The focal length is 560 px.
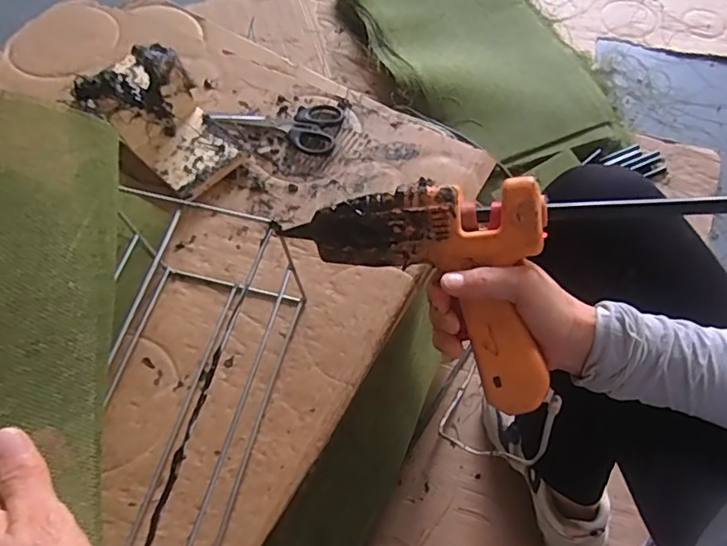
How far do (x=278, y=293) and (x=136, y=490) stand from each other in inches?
7.79

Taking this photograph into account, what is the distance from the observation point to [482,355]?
0.378 meters

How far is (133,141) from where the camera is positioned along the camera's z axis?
2.002ft

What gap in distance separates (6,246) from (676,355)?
40.2 centimetres

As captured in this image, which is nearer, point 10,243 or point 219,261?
point 10,243

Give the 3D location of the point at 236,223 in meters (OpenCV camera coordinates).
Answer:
(-0.120, -0.048, 0.585)

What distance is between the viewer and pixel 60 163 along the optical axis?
34.0 centimetres

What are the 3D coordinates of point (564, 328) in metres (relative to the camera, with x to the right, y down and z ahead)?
(0.137, 0.037, 0.361)

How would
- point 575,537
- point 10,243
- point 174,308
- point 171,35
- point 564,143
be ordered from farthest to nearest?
point 564,143 > point 171,35 > point 575,537 > point 174,308 > point 10,243

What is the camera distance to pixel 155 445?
49.5 centimetres

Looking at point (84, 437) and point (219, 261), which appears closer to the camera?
point (84, 437)

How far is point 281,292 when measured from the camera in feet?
1.790

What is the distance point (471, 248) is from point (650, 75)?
935 millimetres

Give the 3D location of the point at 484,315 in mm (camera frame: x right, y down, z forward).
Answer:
(84, 29, 371)

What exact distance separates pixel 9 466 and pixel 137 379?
230mm

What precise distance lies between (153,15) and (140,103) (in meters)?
0.208

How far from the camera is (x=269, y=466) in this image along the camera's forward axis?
47.7 cm

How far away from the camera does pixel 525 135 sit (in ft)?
3.185

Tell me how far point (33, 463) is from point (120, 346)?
9.39 inches

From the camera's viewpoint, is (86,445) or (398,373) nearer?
(86,445)

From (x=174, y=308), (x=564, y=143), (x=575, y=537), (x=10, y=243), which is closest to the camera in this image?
(x=10, y=243)

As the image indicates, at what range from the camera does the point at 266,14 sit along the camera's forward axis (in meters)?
1.225

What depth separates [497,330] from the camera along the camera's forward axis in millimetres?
371
